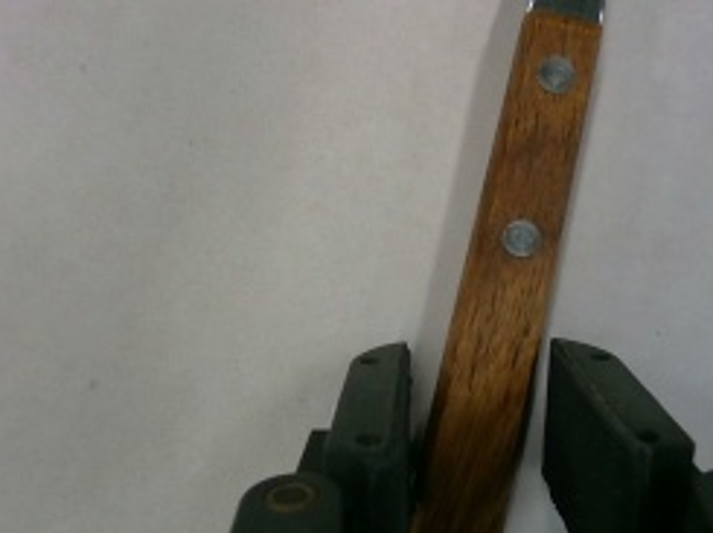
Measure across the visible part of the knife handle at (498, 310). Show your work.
Physical span ~ 1.4 cm
Edges: (458, 302), (546, 320)
Span in pixels = sqrt((546 - 458)**2 + (320 - 302)**2) = 90 px
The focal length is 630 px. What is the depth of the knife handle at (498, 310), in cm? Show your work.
Depth = focal length * physical span / span in pixels = 630 * 1.4 / 90 = 9.8 cm
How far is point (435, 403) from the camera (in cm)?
10.4
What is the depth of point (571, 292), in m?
0.111
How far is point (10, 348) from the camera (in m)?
0.110
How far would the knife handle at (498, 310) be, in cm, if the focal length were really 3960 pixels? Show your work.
Depth = focal length * physical span / span in pixels = 3960 * 1.4 / 90 = 61.6 cm
